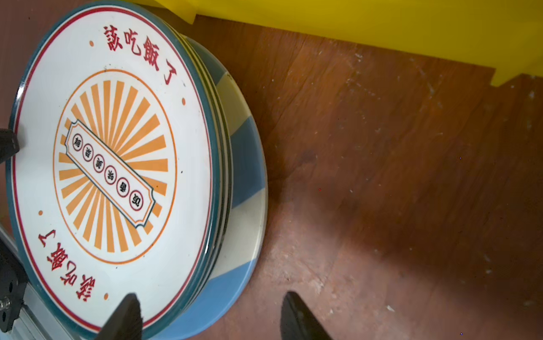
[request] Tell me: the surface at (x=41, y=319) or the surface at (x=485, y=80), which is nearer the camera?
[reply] The surface at (x=485, y=80)
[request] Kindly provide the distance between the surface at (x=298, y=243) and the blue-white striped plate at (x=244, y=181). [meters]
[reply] 0.045 meters
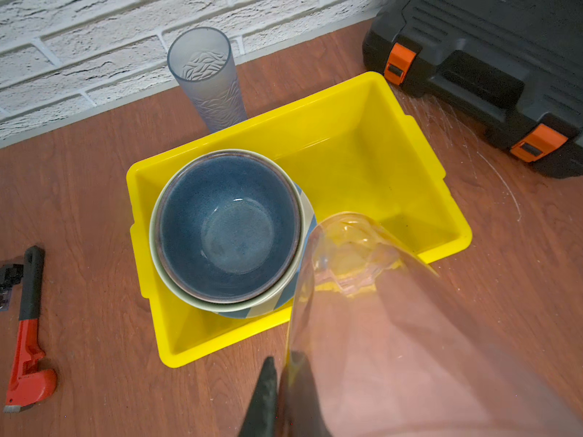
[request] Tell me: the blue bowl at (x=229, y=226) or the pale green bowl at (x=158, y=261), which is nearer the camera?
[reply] The pale green bowl
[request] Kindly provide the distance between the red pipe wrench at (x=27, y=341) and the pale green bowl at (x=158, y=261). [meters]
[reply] 0.312 meters
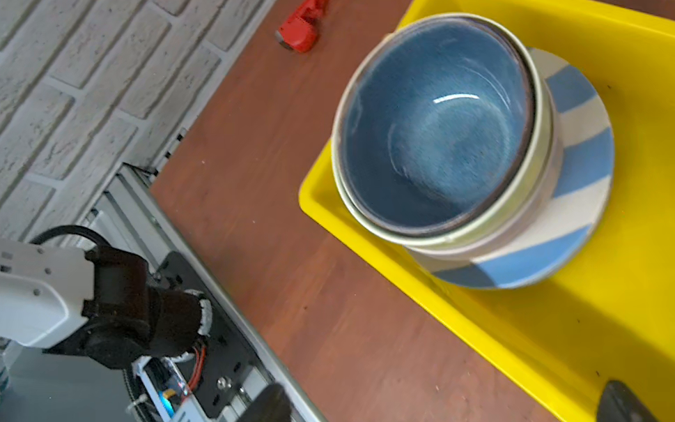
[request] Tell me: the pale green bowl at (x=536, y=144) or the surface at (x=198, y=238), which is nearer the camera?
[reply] The pale green bowl at (x=536, y=144)
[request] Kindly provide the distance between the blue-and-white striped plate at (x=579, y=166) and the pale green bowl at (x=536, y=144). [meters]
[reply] 0.102 meters
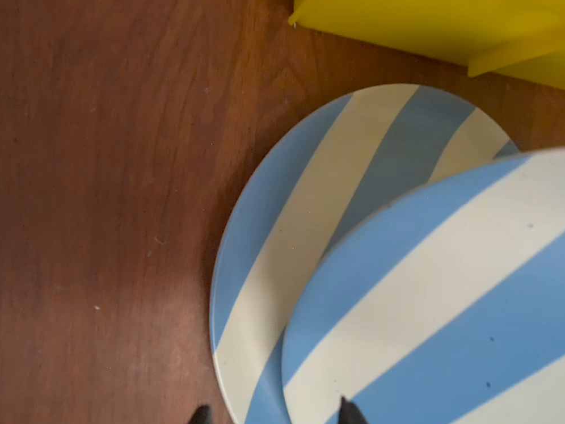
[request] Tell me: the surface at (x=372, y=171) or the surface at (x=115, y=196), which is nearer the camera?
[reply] The surface at (x=115, y=196)
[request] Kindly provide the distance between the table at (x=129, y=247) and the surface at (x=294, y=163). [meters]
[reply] 0.080 meters
